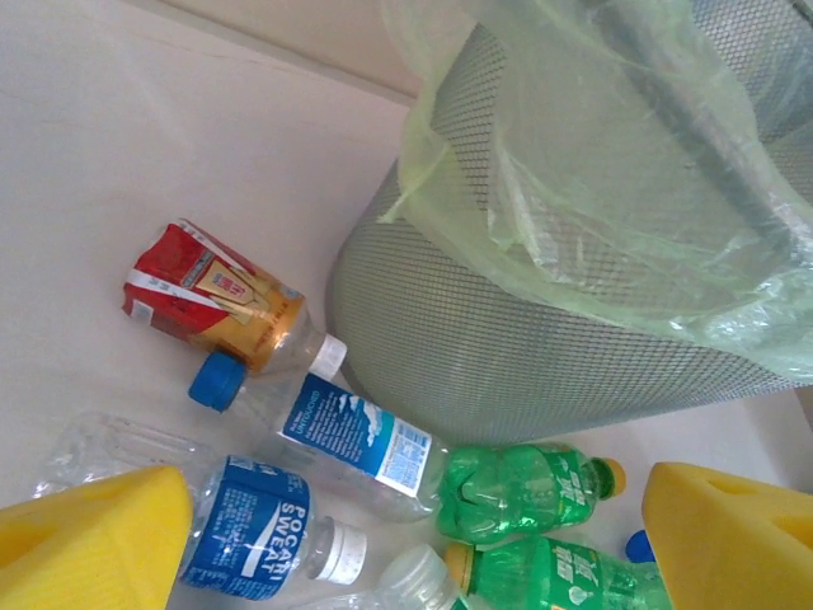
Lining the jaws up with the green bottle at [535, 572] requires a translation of eight centimetres to the right and twenty-two centimetres down.
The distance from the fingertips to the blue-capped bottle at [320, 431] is twenty centimetres.
